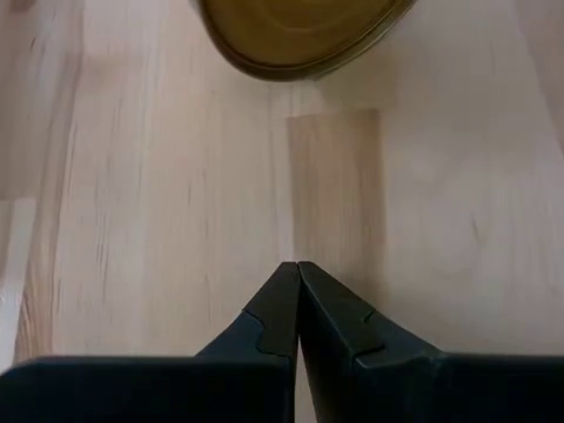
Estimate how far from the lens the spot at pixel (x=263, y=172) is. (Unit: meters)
Approx. 0.127 meters.
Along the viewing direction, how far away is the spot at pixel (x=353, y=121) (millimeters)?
Approx. 129 millimeters.
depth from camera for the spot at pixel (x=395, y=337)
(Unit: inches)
Approx. 2.5 inches.
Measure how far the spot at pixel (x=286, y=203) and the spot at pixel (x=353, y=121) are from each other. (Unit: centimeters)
Approx. 3.6 centimeters.
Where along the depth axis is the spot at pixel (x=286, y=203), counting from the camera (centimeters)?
Approx. 12.3 centimeters.
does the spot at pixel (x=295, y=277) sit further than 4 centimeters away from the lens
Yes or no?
Yes.
